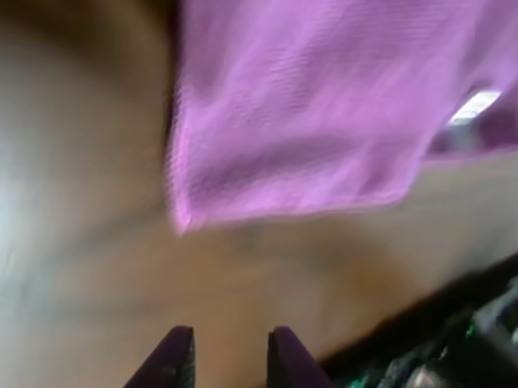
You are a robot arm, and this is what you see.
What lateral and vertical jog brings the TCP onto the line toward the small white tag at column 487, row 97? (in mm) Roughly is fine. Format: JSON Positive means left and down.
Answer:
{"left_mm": -147, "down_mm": -19}
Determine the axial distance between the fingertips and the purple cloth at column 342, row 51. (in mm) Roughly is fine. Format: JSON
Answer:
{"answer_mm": 97}
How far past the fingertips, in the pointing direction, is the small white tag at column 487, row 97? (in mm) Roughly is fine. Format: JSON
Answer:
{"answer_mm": 166}
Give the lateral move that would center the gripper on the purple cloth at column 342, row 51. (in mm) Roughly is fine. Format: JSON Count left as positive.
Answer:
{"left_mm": -44}
